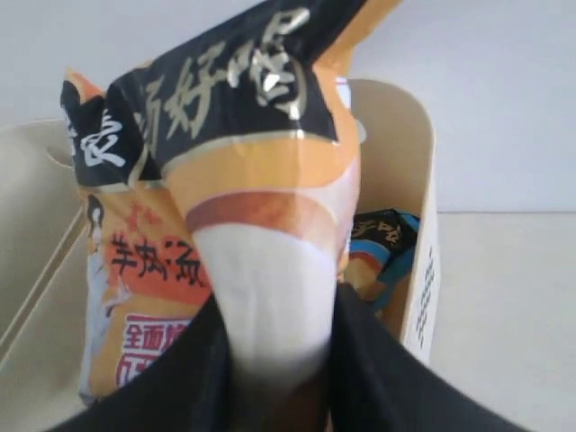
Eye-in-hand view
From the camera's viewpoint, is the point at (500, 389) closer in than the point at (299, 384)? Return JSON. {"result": false}
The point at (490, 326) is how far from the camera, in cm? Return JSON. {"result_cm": 27.7}
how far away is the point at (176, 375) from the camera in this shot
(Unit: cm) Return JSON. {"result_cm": 7.4}
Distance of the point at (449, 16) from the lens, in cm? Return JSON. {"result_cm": 20.7}
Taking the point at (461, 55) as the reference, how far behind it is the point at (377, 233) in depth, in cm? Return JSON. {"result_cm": 5.1}
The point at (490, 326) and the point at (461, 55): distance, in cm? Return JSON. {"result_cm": 16.5}
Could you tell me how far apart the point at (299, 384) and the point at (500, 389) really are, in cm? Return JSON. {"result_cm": 22.1}
